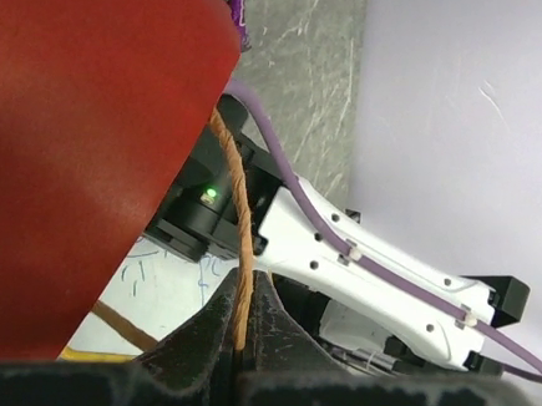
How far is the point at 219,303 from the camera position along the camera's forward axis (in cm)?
11.0

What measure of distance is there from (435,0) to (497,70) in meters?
0.146

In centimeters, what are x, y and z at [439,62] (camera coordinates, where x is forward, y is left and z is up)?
(78.8, -27.1, 22.5)

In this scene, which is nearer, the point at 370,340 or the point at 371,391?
the point at 371,391

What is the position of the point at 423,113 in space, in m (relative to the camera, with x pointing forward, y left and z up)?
(0.828, -0.257, 0.150)

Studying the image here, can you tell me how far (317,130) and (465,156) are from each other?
26.0 cm

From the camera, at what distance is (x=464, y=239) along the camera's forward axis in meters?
0.849

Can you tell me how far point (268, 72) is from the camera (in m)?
0.611

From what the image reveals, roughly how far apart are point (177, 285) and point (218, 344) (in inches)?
12.88

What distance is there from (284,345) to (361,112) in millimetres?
835

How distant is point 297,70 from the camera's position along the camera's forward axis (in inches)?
26.10

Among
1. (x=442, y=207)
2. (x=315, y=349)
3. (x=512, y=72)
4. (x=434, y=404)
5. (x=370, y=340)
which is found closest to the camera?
(x=434, y=404)

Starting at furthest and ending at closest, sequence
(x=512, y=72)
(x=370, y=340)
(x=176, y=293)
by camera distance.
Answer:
(x=512, y=72) > (x=370, y=340) > (x=176, y=293)

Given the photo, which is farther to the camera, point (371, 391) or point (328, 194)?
point (328, 194)

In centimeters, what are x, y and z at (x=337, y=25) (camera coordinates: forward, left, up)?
(72.3, -9.7, 26.1)

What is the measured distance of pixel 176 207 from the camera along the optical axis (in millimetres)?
282

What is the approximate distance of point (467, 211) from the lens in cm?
83.0

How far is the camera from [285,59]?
2.084 feet

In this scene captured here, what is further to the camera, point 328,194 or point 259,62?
point 328,194

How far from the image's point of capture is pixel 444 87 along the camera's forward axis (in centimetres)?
79.5

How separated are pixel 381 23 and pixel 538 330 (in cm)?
58.8

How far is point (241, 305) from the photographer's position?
0.109 metres

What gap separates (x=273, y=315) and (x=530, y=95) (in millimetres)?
754
